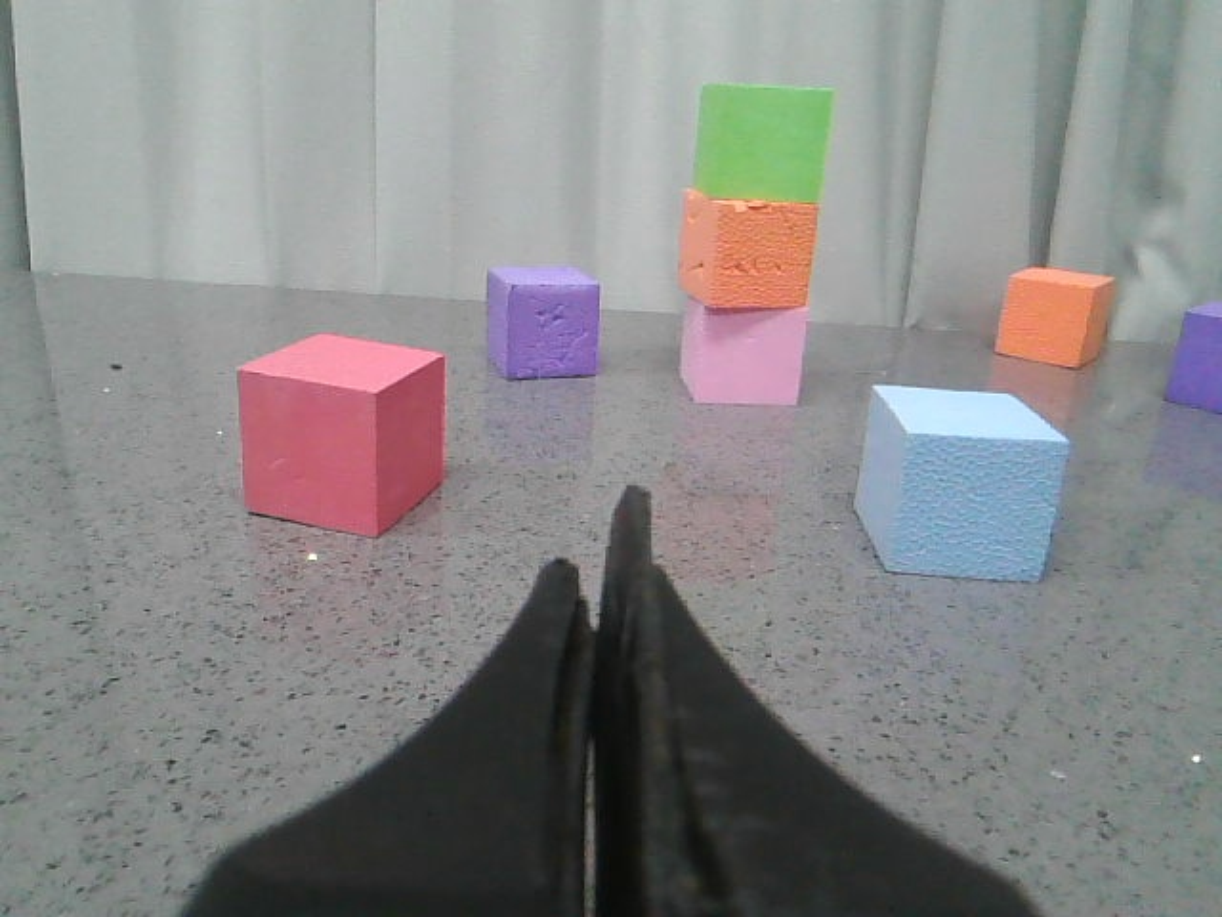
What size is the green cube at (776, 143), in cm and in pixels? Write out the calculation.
Physical size ≈ 7.2 cm
Edges: (698, 139), (825, 146)
Size in the image = √((825 − 698)² + (146 − 139)²) = 127 px
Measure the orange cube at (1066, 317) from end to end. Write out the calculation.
Physical size ≈ 7.5 cm
Edges: (1005, 305), (1106, 325)
Size in the image = √((1106 − 1005)² + (325 − 305)²) = 103 px
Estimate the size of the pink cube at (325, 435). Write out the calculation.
Physical size ≈ 8.0 cm
Edges: (243, 435), (443, 435)
Size in the image = 443 − 243 = 200 px
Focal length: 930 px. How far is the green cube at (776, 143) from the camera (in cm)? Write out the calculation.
Distance from the camera = focal length × physical size / size in the image = 930 × 7.2 / 127 = 52.7 cm
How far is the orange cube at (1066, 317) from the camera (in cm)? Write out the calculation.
Distance from the camera = focal length × physical size / size in the image = 930 × 7.5 / 103 = 67.7 cm
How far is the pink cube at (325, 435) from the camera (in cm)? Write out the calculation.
Distance from the camera = focal length × physical size / size in the image = 930 × 8.0 / 200 = 37.2 cm
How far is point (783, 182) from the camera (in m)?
0.515
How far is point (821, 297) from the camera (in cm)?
78.2
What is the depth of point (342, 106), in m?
0.750
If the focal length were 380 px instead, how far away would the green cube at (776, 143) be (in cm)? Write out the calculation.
Distance from the camera = focal length × physical size / size in the image = 380 × 7.2 / 127 = 21.5 cm
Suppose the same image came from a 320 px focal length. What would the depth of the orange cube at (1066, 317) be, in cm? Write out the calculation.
Distance from the camera = focal length × physical size / size in the image = 320 × 7.5 / 103 = 23.3 cm
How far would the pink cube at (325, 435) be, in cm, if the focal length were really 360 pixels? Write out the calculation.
Distance from the camera = focal length × physical size / size in the image = 360 × 8.0 / 200 = 14.4 cm
